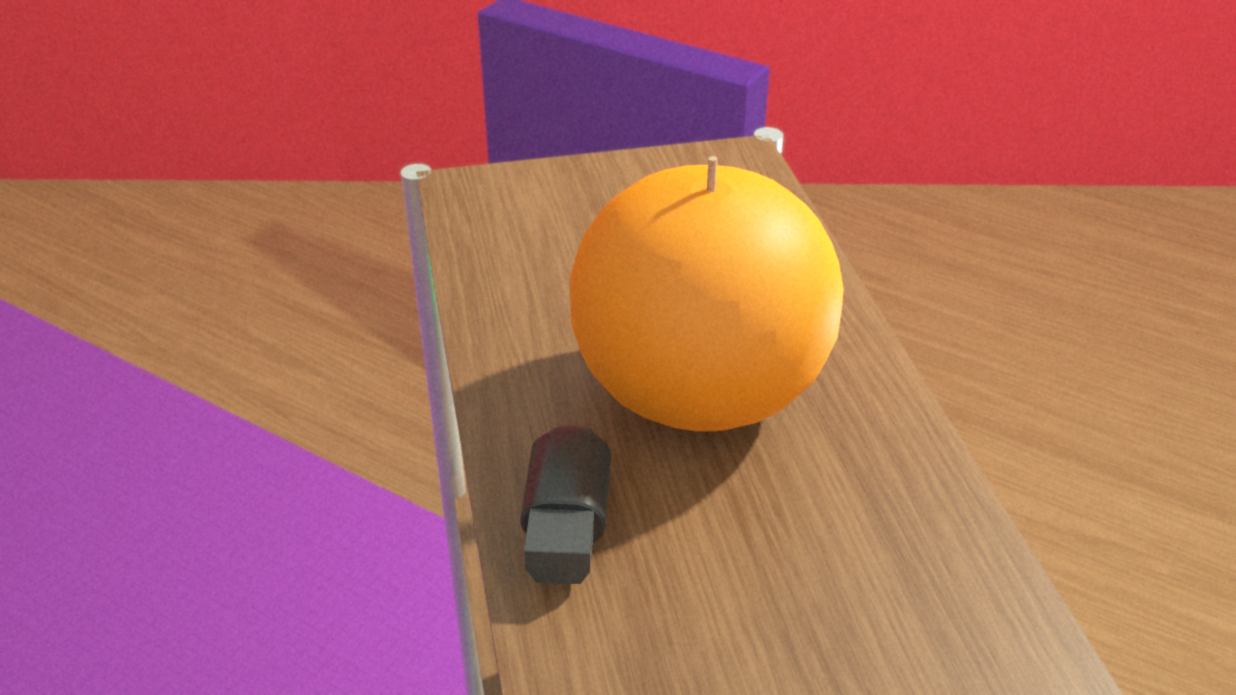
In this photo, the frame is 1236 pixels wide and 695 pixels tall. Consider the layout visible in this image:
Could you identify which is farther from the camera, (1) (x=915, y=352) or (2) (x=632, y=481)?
(1) (x=915, y=352)

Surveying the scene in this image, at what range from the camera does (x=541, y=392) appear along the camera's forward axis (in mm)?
394

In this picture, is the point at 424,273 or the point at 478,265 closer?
the point at 478,265

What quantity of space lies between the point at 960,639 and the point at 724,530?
0.228 feet

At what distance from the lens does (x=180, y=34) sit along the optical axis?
3117mm

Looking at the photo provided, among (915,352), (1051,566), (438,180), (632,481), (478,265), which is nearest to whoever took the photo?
(632,481)

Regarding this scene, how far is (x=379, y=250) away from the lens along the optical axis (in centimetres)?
311.8

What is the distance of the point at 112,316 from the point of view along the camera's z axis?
290.1cm

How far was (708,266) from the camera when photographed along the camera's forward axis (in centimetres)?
33.0

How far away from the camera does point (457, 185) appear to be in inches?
19.40

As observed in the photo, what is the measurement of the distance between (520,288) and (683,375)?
0.117 meters

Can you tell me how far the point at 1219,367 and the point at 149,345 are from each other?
242.5 centimetres

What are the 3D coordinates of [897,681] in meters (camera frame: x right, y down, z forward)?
(0.070, 0.083, 0.307)

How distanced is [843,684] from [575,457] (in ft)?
0.310

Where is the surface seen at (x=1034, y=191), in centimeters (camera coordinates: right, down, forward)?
(113.4, -42.5, 334.5)

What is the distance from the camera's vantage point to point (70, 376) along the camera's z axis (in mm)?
1270

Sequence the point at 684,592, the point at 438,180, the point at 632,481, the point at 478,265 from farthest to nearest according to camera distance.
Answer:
1. the point at 438,180
2. the point at 478,265
3. the point at 632,481
4. the point at 684,592

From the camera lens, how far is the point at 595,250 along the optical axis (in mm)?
349

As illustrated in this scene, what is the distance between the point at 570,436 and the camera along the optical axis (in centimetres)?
35.1

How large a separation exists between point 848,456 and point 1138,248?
3.045m

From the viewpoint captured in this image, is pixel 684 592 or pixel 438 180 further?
pixel 438 180

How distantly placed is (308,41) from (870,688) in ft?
10.075

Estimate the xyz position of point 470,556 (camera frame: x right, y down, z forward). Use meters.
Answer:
(-0.070, 0.099, 0.583)
